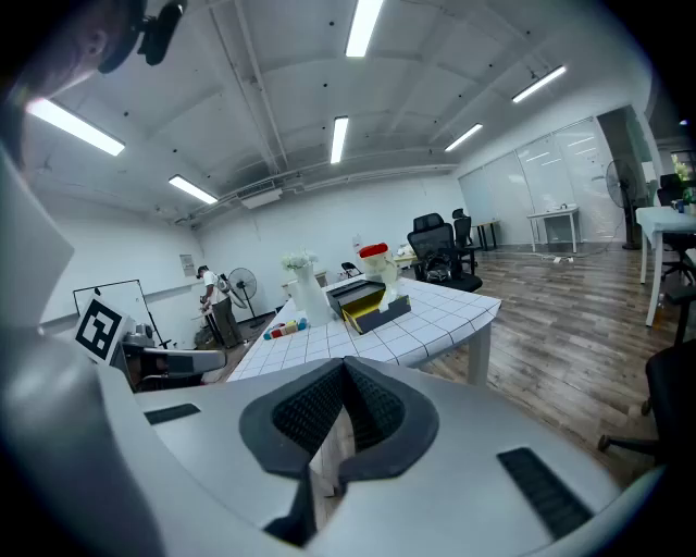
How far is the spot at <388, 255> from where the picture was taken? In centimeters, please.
84.5 cm
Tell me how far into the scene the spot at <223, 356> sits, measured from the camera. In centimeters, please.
16.6 cm
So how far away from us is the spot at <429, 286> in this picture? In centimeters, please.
66.8 cm
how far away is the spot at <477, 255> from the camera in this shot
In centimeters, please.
365.3 cm
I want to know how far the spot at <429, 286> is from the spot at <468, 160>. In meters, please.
5.653 m
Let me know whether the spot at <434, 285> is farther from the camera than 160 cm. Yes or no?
No
